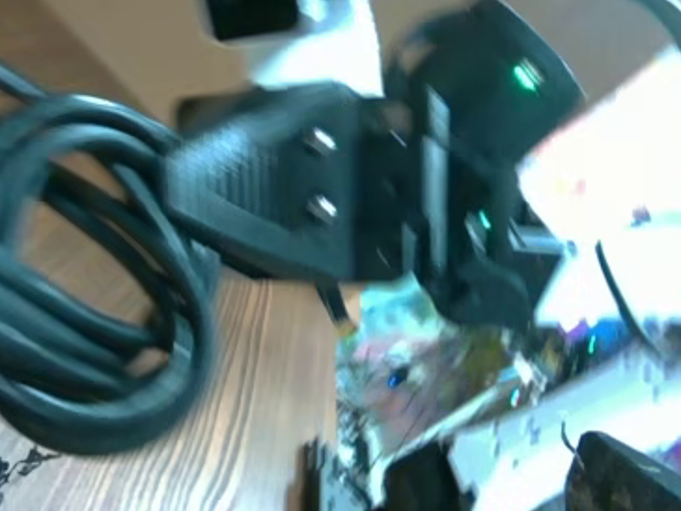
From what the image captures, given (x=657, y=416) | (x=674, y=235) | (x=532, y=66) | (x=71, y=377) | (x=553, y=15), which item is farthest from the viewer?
(x=553, y=15)

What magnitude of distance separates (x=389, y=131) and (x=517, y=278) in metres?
0.141

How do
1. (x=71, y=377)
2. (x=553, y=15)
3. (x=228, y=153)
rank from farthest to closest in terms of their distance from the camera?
(x=553, y=15), (x=228, y=153), (x=71, y=377)

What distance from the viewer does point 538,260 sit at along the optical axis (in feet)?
1.059

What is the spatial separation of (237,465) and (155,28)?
2.071 ft

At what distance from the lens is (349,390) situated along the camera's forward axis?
2881 millimetres

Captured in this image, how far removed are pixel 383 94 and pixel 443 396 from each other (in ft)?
9.110

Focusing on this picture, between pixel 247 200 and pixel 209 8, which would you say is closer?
pixel 247 200

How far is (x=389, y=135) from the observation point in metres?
0.210

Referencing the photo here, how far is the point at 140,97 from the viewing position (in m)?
0.892

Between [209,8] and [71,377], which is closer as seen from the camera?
[71,377]

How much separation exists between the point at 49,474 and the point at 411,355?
2.540 metres

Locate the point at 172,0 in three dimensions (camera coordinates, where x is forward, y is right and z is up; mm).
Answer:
(837, -241, 365)

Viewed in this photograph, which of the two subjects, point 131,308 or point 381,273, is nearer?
point 381,273

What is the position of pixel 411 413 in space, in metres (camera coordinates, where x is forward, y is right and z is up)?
(2.905, 0.325, -0.741)

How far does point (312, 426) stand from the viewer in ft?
2.301

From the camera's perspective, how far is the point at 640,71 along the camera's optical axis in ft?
2.853

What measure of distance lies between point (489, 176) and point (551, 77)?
54 millimetres

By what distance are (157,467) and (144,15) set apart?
25.89 inches

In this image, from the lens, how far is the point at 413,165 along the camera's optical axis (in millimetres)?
208

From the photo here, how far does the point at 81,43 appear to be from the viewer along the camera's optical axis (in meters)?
0.835

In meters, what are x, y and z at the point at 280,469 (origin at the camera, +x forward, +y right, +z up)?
(0.593, -0.060, -0.209)

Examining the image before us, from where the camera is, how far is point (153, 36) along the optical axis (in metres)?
0.858
